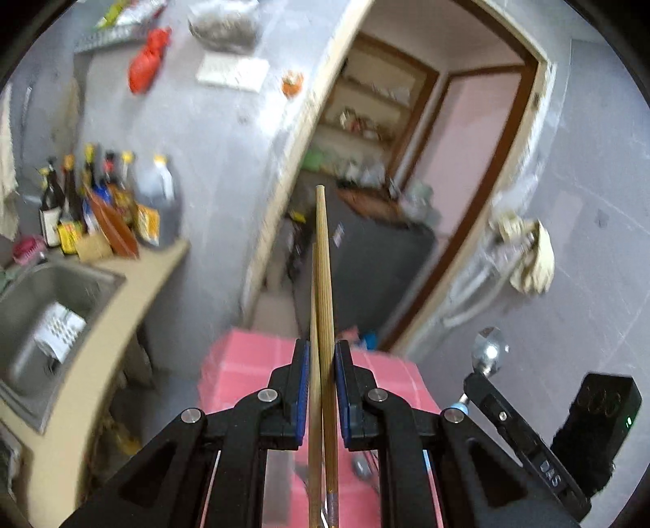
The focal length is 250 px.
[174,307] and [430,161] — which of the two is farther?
[430,161]

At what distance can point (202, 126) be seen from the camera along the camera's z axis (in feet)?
1.615

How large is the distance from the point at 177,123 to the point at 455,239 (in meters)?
1.024

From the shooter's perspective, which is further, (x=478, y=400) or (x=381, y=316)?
(x=381, y=316)

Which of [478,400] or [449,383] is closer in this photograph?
[478,400]

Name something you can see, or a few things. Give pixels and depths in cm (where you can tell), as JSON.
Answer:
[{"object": "pink checked table", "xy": [252, 362], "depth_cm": 44.0}, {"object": "spoon bowl", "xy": [490, 349]}, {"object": "doorway", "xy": [390, 163], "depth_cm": 173.0}, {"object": "steel sink", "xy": [49, 309]}]

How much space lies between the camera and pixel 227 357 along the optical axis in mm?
436

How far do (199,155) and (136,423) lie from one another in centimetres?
107.3

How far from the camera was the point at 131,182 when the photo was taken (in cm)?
52.6

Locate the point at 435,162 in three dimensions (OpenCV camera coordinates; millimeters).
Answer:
(739, -772, 1353)

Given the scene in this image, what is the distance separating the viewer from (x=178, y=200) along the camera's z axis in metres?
0.596

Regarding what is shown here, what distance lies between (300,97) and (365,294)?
102.7cm

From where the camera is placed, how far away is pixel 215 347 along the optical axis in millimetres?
550

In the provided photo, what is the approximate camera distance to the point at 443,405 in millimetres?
875

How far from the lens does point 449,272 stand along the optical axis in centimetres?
88.9

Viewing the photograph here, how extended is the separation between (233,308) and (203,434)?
817mm

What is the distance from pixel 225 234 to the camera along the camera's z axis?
0.678m

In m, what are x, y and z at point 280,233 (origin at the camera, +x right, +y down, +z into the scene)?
(-0.266, -0.326, 1.617)
